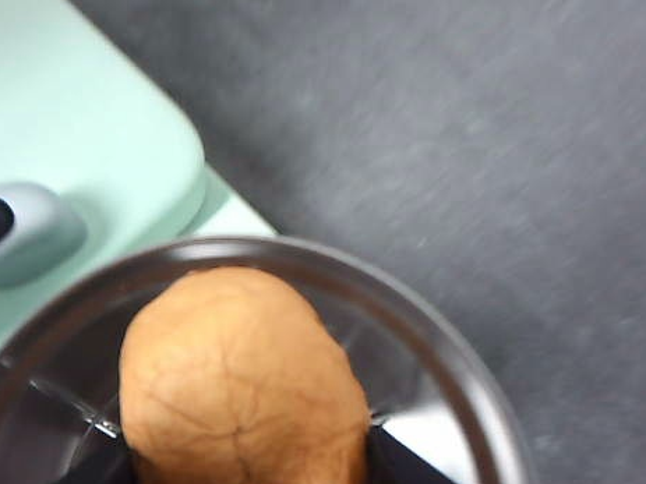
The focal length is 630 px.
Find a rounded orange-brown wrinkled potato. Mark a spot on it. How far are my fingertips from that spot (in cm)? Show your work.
Where the fingertips would meet: pixel (254, 450), depth ≈ 12.3 cm
Rounded orange-brown wrinkled potato: pixel (246, 412), depth ≈ 10.8 cm
Forward = object depth − fingertip depth = 10.8 − 12.3 = -1.5 cm
Right of the fingertips ≈ -0.2 cm
Down from the fingertips ≈ -1.0 cm
Distance = √(forward² + right² + down²) = √((-1.5)² + (-0.2)² + (-1.0)²) = 1.8 cm
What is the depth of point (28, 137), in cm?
23.0
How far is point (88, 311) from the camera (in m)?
0.178
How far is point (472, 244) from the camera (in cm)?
33.4
